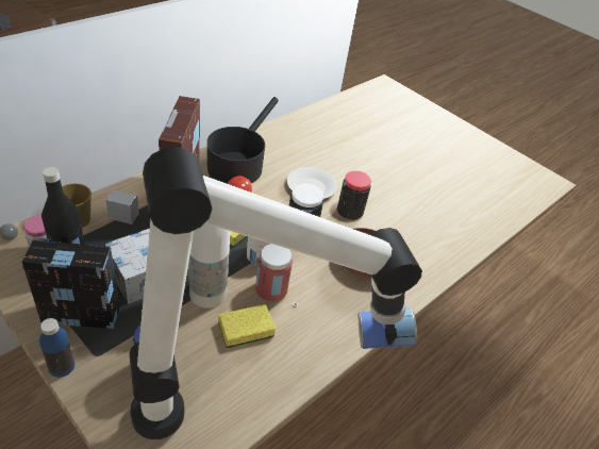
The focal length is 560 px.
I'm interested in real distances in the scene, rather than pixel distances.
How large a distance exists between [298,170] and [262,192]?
0.14 metres

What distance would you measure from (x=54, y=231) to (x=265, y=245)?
1.551 ft

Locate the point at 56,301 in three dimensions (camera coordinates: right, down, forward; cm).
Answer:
(-50.8, 16.2, 117.3)

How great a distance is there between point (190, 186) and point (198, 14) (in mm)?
1205

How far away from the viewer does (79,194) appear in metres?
1.45

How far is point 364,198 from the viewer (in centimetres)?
154.6

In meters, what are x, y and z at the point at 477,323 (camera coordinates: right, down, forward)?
(0.733, 0.411, 2.343)

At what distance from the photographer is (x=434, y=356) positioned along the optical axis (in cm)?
219.6

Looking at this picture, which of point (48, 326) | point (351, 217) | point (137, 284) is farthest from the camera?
point (351, 217)

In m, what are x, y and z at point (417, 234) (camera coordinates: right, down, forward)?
(0.331, 0.028, 1.589)

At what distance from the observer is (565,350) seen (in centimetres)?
230.0

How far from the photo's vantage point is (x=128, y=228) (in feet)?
4.81

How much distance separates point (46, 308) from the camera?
1.19m

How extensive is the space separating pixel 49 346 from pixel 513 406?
5.487 ft

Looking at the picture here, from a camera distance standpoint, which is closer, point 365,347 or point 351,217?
point 365,347

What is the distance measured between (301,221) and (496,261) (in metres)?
2.04

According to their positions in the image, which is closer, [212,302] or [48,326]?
[48,326]

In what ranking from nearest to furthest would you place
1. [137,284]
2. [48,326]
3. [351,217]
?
[48,326]
[137,284]
[351,217]

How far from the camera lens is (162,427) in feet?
3.47

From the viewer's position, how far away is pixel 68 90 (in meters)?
1.56

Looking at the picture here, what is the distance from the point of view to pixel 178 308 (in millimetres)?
862

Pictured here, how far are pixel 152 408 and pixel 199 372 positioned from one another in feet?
0.56

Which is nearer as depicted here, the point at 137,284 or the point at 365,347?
the point at 365,347
